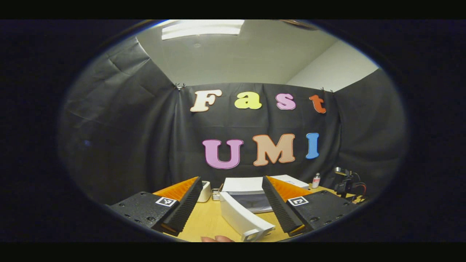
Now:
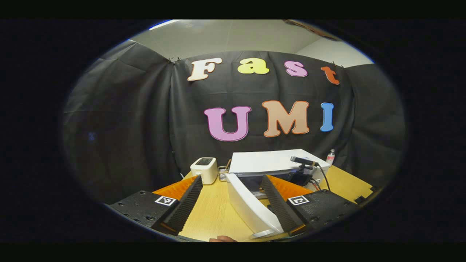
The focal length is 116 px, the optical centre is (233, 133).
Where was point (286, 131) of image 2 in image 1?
[273, 161]
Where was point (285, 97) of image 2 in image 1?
[274, 131]
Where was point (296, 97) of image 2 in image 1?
[283, 130]
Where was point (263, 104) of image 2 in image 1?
[254, 138]
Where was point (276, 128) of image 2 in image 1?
[264, 158]
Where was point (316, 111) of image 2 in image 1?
[302, 142]
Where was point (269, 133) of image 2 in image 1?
[258, 163]
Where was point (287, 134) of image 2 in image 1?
[274, 163]
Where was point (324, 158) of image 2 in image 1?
[310, 181]
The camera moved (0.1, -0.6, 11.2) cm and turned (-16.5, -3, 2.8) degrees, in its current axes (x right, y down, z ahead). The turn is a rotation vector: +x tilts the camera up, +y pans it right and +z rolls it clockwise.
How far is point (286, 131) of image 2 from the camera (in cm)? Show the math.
Match in image 1: (273, 161)
Lens distortion: too large to triangulate
Estimated depth ≈ 76.1 cm
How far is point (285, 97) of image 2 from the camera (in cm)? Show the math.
Match in image 1: (274, 131)
Lens distortion: too large to triangulate
Estimated depth ≈ 73.9 cm
